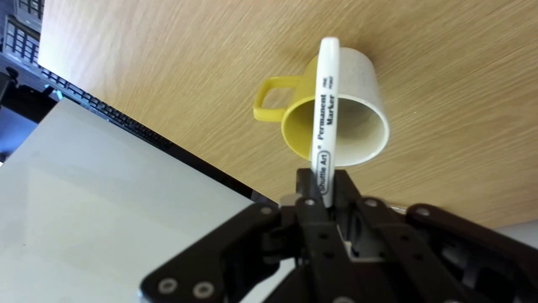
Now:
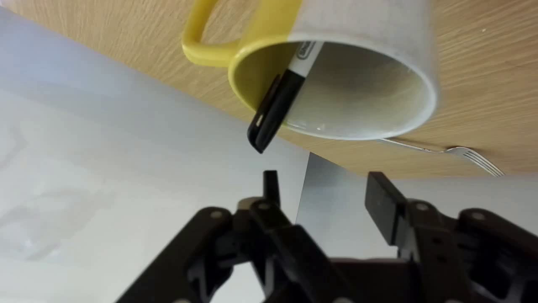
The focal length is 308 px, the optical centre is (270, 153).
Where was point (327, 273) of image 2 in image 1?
on the gripper
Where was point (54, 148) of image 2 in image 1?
[93, 215]
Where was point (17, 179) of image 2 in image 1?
[58, 240]
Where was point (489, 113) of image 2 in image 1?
[436, 172]
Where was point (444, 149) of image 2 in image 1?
hidden
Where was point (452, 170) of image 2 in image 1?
hidden
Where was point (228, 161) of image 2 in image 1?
hidden
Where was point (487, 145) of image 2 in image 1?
[444, 202]
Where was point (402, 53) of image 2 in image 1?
[367, 103]
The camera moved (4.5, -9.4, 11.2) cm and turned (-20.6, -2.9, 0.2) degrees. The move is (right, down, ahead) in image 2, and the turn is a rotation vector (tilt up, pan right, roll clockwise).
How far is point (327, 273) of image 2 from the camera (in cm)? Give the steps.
Same point in image 1: it moves with the camera, so can't triangulate
Depth by eye ≈ 7.9 cm
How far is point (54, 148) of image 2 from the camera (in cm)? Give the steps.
Same point in image 1: (93, 215)
Lens distortion: small
Without the rotation = (93, 215) rotated by (20.6, 2.9, -0.2) degrees = (114, 103)
Parallax in x = 114 - 54 = 60 px
Pixels from centre = 114 - 270 = -156 px
Depth = (focal length × move right - pixels from centre × move ahead) / parallax = (308 × 4.5 - (-156) × 11.2) / 60 = (1386 - (-1747.2)) / 60 = 3133.2 / 60 = 52.2 cm
